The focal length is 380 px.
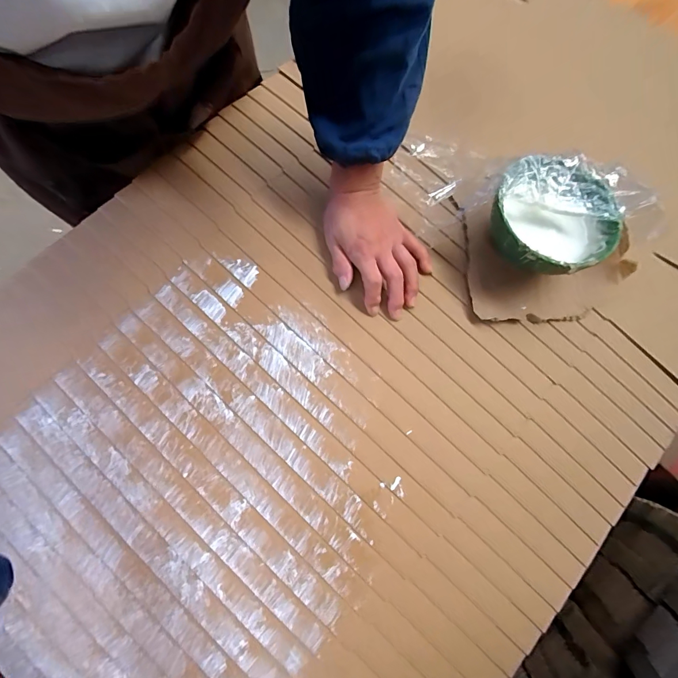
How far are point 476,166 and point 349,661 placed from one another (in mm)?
566

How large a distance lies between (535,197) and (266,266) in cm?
30.7

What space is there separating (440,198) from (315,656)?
0.51 metres

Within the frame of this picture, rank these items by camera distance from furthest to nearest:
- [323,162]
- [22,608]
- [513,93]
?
[513,93]
[323,162]
[22,608]

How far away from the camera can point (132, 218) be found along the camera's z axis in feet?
1.53

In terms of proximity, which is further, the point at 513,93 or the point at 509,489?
the point at 513,93

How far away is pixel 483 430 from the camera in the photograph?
16.30 inches

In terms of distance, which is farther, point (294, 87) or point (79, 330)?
point (294, 87)

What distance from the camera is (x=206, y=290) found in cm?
43.9

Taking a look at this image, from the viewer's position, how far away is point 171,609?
1.211 feet

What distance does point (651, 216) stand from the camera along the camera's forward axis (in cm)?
42.1

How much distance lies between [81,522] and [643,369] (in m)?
0.64

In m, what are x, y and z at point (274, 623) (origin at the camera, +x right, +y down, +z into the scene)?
(-0.063, 0.276, 0.368)

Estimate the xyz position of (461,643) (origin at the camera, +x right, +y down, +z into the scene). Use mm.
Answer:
(120, 298, 370)

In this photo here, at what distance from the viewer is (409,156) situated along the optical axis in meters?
0.50

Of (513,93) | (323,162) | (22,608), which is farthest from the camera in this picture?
(513,93)

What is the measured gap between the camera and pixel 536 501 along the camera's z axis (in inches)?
15.86

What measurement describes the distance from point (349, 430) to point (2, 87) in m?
0.36

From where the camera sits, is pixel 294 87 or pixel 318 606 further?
pixel 294 87

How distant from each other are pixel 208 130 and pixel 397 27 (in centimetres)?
29.2

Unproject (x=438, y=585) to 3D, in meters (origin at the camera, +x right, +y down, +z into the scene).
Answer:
(0.100, 0.246, 0.378)

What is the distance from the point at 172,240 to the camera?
45.8 cm

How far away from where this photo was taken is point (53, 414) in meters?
0.41
